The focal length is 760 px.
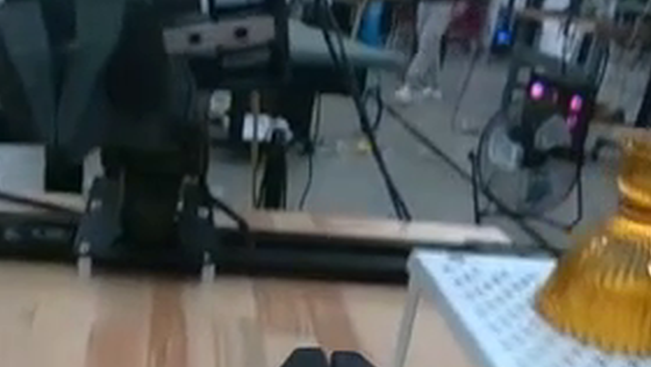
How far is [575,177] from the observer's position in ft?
11.86

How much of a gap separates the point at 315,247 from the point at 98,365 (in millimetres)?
267

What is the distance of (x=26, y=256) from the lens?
2.032 ft

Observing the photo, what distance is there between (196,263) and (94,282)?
3.44 inches

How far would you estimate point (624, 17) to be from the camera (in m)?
4.14

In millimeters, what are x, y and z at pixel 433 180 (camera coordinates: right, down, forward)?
(511, -9, 3751)

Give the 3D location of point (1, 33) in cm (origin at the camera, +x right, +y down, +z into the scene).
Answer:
(-11.7, -5.4, 26.9)

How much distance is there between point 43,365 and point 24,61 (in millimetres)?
275

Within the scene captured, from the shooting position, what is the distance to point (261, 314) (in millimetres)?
601

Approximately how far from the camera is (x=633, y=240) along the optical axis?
1.148 ft

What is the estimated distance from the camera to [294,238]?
2.342 ft

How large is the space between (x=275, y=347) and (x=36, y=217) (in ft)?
0.85

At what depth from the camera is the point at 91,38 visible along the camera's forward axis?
12.28 inches

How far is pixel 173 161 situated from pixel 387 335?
0.744ft

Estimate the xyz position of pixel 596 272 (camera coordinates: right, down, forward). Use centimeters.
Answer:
(12.1, 4.1, 35.1)

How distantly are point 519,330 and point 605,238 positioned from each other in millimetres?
58

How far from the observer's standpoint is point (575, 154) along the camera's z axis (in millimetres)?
3647

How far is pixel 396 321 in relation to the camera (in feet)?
2.06
